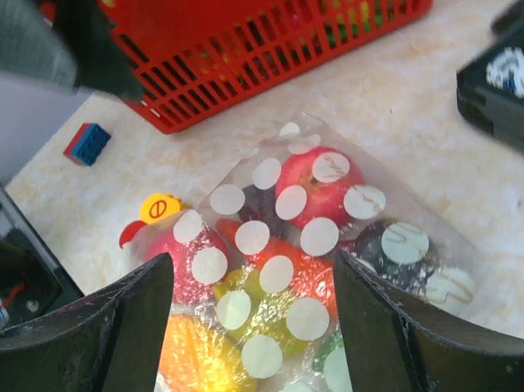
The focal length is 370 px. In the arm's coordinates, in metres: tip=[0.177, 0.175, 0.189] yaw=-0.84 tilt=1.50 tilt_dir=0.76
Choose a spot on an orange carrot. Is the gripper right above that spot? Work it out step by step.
Orange carrot: pixel (312, 283)
Spot straight below the gripper: (332, 339)
Error right in the picture ≈ -0.007 m
Error up in the picture ≈ 0.037 m
Picture right, in the arm's axes = (cos(yaw), sin(yaw)) = (cos(-0.84), sin(-0.84)) = (0.667, -0.745)
Picture up, in the arm's axes = (-sin(yaw), cos(yaw)) = (0.745, 0.667)
Move = error right × picture right + error up × picture up = -0.007 × (0.667, -0.745) + 0.037 × (0.745, 0.667) = (0.023, 0.030) m
Target = tip + move = (0.177, 0.175) + (0.023, 0.030) = (0.200, 0.205) m
Distance to move = √(0.023² + 0.030²) = 0.038 m
Lined up (within 0.02 m)? 0.038 ≥ 0.02, so no
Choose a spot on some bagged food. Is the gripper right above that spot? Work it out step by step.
Bagged food: pixel (309, 203)
Spot straight below the gripper: (332, 339)
Error right in the picture ≈ -0.002 m
Error up in the picture ≈ 0.098 m
Picture right, in the arm's axes = (cos(yaw), sin(yaw)) = (cos(-0.84), sin(-0.84)) = (0.667, -0.745)
Picture up, in the arm's axes = (-sin(yaw), cos(yaw)) = (0.745, 0.667)
Move = error right × picture right + error up × picture up = -0.002 × (0.667, -0.745) + 0.098 × (0.745, 0.667) = (0.072, 0.067) m
Target = tip + move = (0.177, 0.175) + (0.072, 0.067) = (0.249, 0.242) m
Distance to move = √(0.072² + 0.067²) = 0.098 m
Lined up (within 0.02 m)? 0.098 ≥ 0.02, so no
